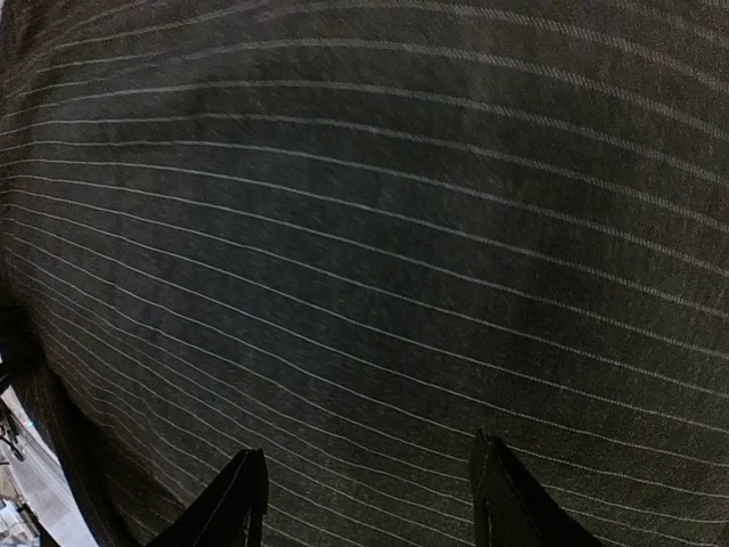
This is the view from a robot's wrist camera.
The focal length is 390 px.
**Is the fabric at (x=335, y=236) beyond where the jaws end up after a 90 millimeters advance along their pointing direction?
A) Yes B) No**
B)

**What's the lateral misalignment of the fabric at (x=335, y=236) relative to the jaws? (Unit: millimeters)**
left 7 millimeters

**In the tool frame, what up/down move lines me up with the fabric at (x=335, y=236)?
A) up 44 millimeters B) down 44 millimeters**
A)

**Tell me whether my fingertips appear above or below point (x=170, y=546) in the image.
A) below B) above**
B)

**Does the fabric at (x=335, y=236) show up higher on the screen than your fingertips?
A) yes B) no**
A)

